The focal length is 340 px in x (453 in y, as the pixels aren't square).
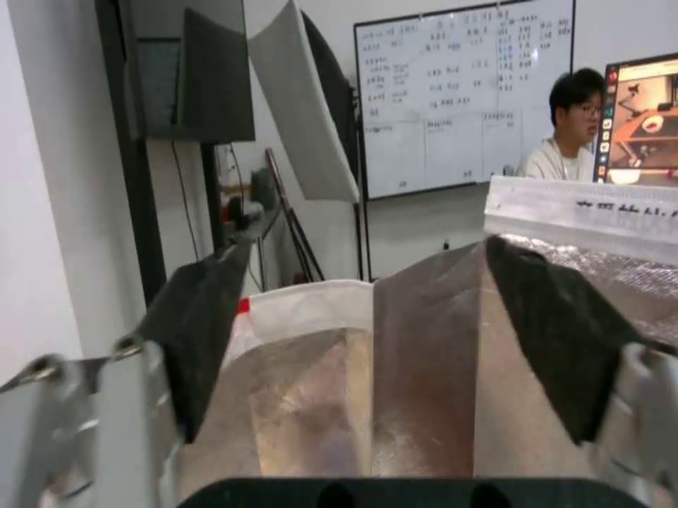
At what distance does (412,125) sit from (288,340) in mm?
2626

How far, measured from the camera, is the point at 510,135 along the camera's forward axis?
2.716m

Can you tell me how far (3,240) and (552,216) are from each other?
864mm

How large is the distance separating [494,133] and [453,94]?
1.337 ft

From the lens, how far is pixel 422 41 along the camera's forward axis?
2.546 m

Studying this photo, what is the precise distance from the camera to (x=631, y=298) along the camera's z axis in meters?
0.226

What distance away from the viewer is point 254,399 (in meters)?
0.244

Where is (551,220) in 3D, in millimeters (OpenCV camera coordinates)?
(156, -19, 248)

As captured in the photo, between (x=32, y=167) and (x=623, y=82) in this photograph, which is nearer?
(x=32, y=167)

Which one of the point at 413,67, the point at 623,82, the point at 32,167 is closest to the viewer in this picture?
the point at 32,167

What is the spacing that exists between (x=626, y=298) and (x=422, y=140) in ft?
8.518

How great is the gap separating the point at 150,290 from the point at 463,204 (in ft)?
8.604

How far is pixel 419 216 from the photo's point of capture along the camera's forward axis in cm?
291.0

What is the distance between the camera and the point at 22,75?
0.581 m

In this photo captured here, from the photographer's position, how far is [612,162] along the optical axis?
106.6 cm

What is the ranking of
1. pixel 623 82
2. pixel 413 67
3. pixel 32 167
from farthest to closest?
pixel 413 67
pixel 623 82
pixel 32 167

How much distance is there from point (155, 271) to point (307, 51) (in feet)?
3.002

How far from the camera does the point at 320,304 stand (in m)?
0.249

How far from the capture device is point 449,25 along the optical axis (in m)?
2.528

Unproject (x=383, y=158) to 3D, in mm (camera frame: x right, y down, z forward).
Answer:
(350, -577, 2700)

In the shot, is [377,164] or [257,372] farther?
[377,164]

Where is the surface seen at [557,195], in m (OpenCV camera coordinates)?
(0.157, -0.033, 0.245)
